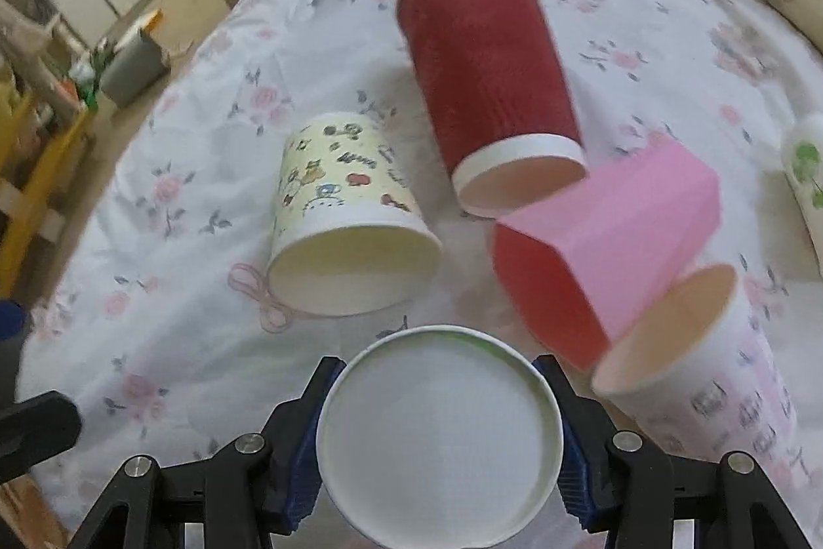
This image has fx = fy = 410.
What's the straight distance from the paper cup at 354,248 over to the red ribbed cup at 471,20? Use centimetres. 11.8 centimetres.
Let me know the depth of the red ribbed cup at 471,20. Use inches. 6.4 inches.
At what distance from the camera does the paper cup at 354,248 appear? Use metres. 0.144 metres.
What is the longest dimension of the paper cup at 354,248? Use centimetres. 8.8 centimetres.
